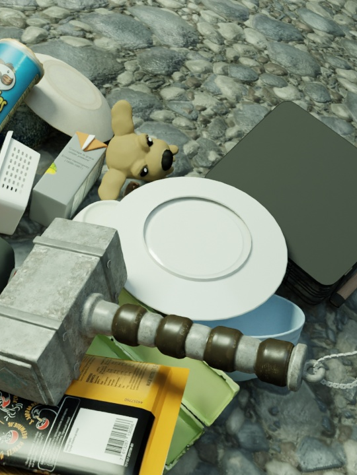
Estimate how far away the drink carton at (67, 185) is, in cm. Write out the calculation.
Edge pixels: (96, 137), (39, 223)
Physical size: about 13.7 cm
Apparent size = sqrt((96 - 39)^2 + (223 - 137)^2) = 103 px
Focal length: about 610 px
Distance from the camera = focal length * physical size / apparent size = 610 * 13.7 / 103 = 81.1 cm
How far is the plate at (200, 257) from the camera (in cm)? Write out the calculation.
Edge pixels: (121, 248), (287, 249)
Physical size: about 18.9 cm
Apparent size = sqrt((287 - 121)^2 + (249 - 248)^2) = 166 px
Distance from the camera = focal length * physical size / apparent size = 610 * 18.9 / 166 = 69.5 cm
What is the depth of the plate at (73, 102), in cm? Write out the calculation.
Edge pixels: (32, 88), (111, 136)
Physical size: about 13.8 cm
Apparent size = sqrt((111 - 32)^2 + (136 - 88)^2) = 92 px
Distance from the camera = focal length * physical size / apparent size = 610 * 13.8 / 92 = 91.5 cm
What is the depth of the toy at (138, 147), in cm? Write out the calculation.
Edge pixels: (117, 101), (117, 198)
Physical size: about 13.1 cm
Apparent size = 198 - 101 = 97 px
Distance from the camera = focal length * physical size / apparent size = 610 * 13.1 / 97 = 82.4 cm
